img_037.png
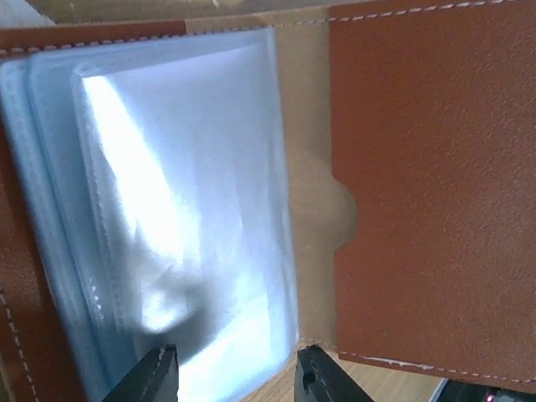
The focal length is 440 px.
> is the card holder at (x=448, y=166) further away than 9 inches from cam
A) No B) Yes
A)
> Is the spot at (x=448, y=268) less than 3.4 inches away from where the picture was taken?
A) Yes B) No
B)
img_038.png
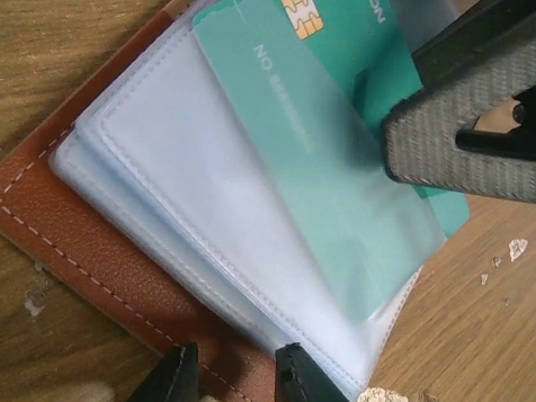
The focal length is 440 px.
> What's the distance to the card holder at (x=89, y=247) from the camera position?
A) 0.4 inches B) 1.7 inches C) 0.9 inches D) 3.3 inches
D)
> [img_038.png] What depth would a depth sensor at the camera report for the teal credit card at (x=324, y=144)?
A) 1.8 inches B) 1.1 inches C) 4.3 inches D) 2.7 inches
C)
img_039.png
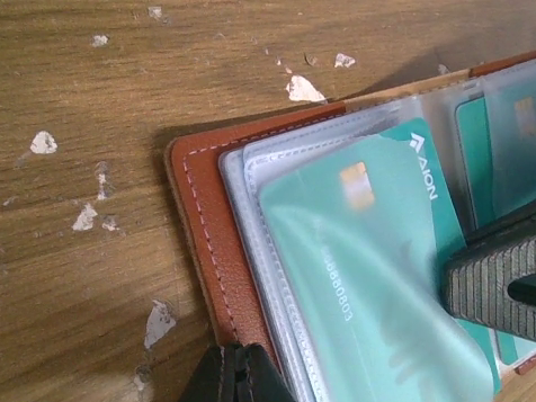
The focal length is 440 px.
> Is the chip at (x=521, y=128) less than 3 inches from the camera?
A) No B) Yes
A)
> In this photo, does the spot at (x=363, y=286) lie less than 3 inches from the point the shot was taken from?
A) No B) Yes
A)
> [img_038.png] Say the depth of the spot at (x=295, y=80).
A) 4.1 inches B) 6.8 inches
A)
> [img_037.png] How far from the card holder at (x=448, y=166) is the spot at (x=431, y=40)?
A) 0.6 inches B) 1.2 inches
B)
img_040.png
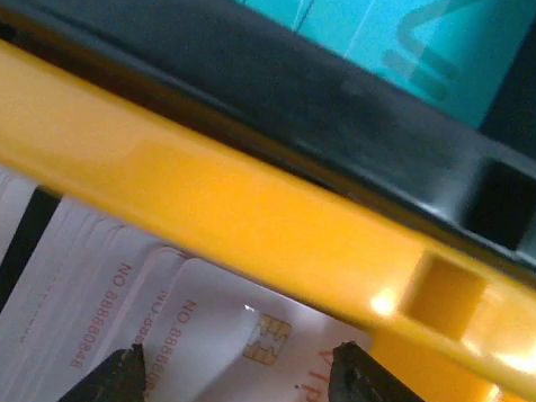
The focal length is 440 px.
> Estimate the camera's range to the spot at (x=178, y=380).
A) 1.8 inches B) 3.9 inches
B)
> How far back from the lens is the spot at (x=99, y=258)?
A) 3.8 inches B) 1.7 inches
A)
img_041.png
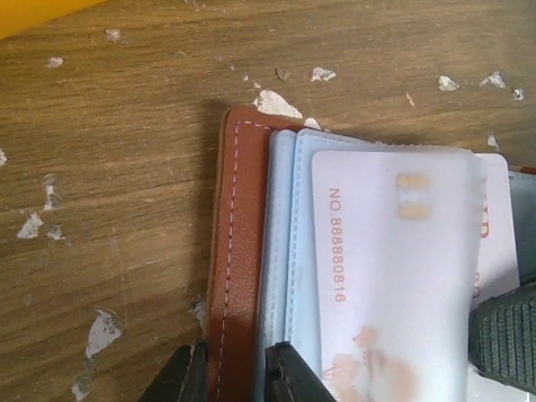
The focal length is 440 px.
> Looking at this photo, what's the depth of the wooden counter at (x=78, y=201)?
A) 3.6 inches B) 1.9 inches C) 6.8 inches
A)
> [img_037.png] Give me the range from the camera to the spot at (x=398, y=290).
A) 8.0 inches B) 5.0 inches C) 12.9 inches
B)
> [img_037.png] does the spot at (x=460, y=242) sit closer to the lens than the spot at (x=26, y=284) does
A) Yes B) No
B)
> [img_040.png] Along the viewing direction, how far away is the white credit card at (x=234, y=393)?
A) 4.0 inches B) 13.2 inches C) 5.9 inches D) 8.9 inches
A)
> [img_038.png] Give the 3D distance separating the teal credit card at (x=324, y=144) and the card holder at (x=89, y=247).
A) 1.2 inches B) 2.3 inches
B)
